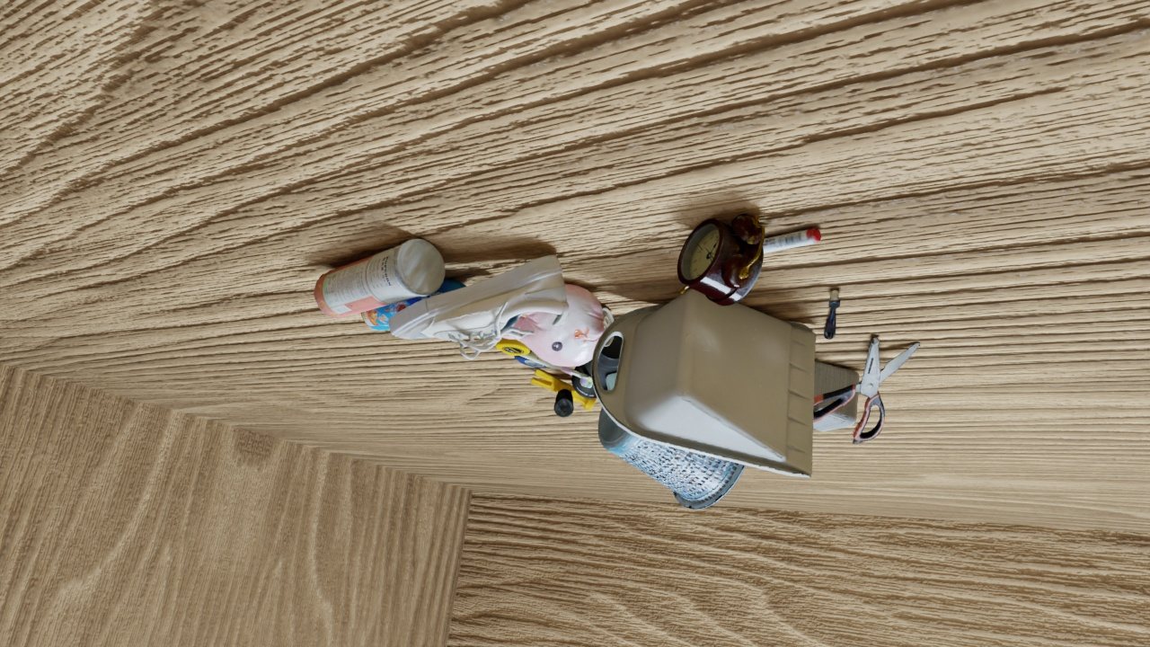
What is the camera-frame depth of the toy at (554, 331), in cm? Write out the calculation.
Edges: (517, 318), (591, 359)
Real size across the view: about 11.4 cm
Apparent size = sqrt((591 - 517)^2 + (359 - 318)^2) = 85 px
Focal length: about 820 px
Distance from the camera = focal length * real size / apparent size = 820 * 11.4 / 85 = 110.0 cm
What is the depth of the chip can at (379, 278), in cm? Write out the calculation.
Edges: (314, 293), (443, 260)
Real size across the view: about 17.5 cm
Apparent size = sqrt((443 - 314)^2 + (293 - 260)^2) = 133 px
Distance from the camera = focal length * real size / apparent size = 820 * 17.5 / 133 = 107.9 cm
